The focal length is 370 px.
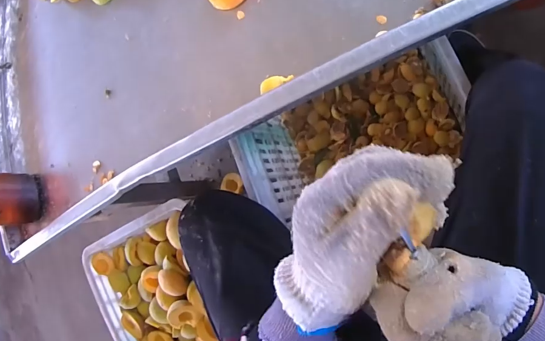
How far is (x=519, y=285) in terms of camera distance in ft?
0.754

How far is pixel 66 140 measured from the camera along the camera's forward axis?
58.8 centimetres

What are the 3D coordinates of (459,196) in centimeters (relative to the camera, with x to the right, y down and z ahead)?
(18.3, 3.0, 33.6)

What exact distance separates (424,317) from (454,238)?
0.183m

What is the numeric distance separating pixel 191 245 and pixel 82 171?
0.250 m

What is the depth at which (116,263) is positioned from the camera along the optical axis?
0.763m

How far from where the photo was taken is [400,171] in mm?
189

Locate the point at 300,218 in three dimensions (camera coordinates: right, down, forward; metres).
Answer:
(0.016, 0.028, 0.218)

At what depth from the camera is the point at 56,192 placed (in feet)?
2.003

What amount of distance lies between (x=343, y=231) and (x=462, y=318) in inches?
3.86

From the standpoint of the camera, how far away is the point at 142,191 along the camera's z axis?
0.657 metres

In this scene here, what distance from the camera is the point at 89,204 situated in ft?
1.574

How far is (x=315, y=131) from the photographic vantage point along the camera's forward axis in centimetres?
74.7

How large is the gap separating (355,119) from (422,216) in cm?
53.7

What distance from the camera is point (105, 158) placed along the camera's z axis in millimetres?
542

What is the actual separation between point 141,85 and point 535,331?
21.67 inches

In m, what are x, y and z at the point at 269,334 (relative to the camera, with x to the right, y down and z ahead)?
(-0.006, 0.126, 0.268)
